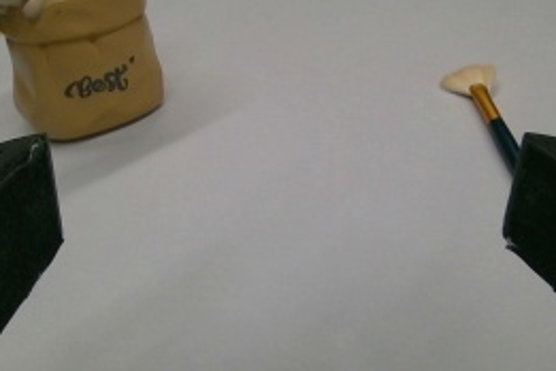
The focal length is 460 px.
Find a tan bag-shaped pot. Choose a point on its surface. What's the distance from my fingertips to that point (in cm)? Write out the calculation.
Where the fingertips would meet: pixel (291, 175), depth ≈ 11.2 cm
Tan bag-shaped pot: pixel (84, 47), depth ≈ 22.5 cm
Ahead = object depth - fingertip depth = 22.5 - 11.2 = 11.3 cm
Right of the fingertips ≈ -9.0 cm
Down from the fingertips ≈ -5.6 cm
Straight-line distance = √(ahead² + right² + down²) = √(11.3² + (-9.0)² + (-5.6)²) = 15.5 cm
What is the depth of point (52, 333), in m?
0.154
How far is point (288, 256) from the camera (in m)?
0.174
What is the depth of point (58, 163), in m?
0.230
